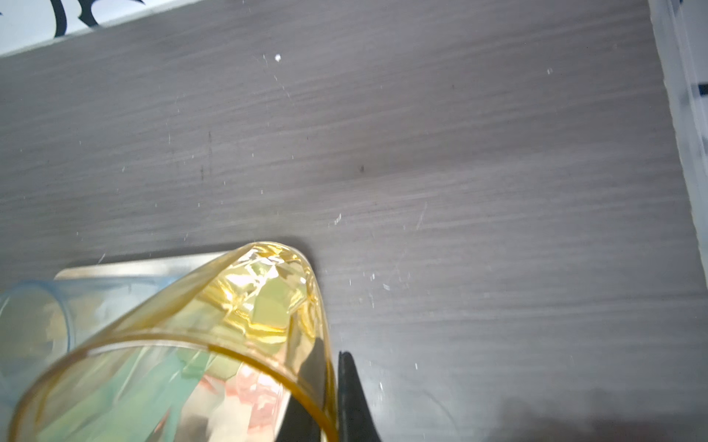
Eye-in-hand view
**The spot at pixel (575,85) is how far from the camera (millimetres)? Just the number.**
259

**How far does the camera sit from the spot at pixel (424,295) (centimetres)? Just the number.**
27

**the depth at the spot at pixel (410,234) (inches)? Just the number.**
11

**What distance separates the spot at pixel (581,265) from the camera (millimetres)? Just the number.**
243

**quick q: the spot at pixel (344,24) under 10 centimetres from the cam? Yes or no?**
no

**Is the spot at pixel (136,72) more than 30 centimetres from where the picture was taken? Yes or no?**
yes

